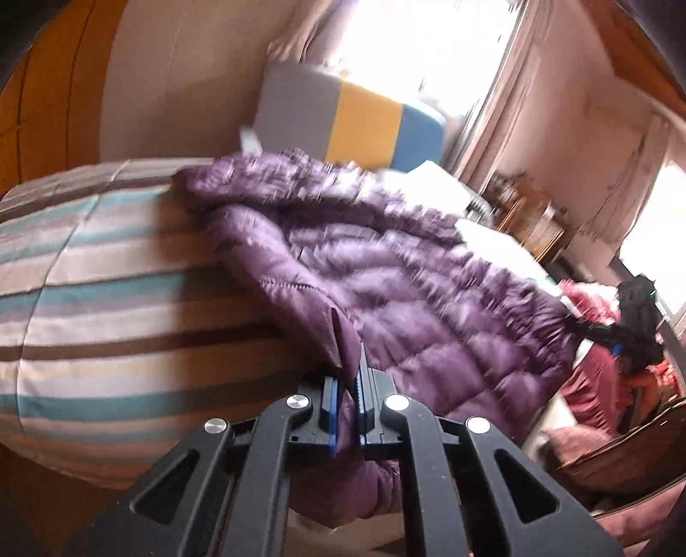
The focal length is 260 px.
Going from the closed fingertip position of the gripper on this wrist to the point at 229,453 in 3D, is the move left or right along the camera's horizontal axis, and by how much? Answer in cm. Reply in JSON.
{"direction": "left", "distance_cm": 3.1}

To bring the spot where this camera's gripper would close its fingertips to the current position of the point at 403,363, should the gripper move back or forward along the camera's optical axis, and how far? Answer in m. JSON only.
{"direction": "forward", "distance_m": 0.067}

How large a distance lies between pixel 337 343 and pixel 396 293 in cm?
16.8

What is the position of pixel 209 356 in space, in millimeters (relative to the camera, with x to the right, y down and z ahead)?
(-100, 55, 178)

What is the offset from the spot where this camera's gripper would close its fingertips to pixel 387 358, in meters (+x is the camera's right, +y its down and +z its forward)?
(0.037, 0.023, 0.067)

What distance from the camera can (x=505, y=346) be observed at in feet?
0.745

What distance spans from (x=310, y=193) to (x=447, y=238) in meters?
0.264

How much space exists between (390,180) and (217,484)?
125.4cm

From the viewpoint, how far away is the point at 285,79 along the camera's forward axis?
88.7 cm

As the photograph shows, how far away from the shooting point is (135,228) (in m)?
0.258

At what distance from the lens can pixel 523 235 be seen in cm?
160.1

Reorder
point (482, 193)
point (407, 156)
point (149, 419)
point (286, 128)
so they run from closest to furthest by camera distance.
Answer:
point (149, 419)
point (286, 128)
point (407, 156)
point (482, 193)

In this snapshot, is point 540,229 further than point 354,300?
Yes

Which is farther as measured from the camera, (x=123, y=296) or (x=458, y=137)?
(x=458, y=137)

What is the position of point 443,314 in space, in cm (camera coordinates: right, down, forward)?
(10.7, 3.1, 25.7)

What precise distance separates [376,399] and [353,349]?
0.027 meters

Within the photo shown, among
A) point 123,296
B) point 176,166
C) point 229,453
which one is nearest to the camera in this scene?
point 229,453

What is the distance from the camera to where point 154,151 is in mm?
1058

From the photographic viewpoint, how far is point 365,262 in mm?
287

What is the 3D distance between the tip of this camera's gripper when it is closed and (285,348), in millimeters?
87

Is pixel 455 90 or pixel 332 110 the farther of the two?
pixel 455 90

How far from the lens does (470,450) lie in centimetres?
5.3

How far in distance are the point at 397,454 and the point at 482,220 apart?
1437 millimetres

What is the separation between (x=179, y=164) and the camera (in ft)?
1.395

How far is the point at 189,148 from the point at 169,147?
0.406 feet

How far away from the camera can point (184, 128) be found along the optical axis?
1051 millimetres

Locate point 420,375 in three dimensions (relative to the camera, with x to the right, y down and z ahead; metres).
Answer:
(0.061, 0.070, 0.188)
